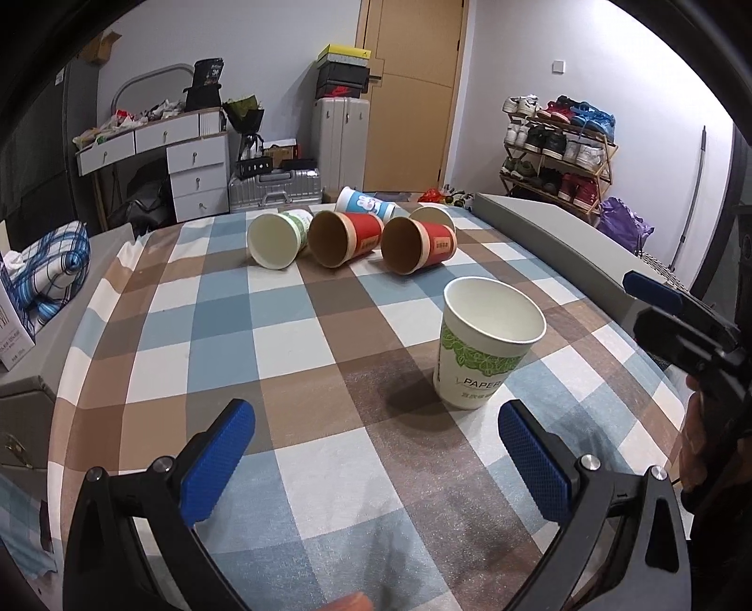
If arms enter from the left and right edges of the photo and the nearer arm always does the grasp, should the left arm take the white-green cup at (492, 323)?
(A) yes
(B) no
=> B
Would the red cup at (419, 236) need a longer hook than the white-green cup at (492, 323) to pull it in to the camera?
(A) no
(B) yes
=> B
